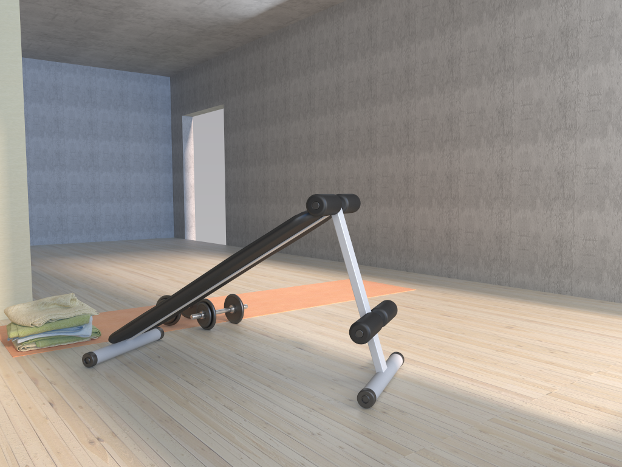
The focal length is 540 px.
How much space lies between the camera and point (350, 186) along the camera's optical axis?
18.8 feet

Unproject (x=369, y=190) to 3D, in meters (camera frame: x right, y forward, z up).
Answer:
(0.59, 5.51, 0.44)

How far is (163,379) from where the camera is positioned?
2197 millimetres

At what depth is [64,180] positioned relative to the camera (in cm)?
833

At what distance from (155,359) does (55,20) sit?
17.5 feet

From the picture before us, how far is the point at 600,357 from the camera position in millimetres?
2441

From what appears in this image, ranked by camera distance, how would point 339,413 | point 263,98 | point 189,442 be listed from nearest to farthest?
point 189,442
point 339,413
point 263,98

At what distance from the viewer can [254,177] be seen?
725 cm

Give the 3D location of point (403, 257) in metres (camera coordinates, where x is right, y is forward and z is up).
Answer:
(0.89, 5.19, -0.23)

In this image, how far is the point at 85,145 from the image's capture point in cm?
850

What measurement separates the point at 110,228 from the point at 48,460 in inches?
304

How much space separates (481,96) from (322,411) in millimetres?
3369

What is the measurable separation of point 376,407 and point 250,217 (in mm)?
5655

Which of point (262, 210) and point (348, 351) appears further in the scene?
point (262, 210)

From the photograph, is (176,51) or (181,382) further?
(176,51)

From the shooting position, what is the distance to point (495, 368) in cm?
231

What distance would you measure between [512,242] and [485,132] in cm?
92

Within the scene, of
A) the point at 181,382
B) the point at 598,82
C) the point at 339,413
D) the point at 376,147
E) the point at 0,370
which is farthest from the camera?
the point at 376,147

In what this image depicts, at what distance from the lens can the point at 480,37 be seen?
14.4ft

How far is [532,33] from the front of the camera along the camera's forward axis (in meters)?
4.04

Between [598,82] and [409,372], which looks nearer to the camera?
[409,372]

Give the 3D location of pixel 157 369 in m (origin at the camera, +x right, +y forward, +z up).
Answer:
(-0.66, 2.32, -0.58)

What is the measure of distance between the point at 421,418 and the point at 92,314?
5.95 ft
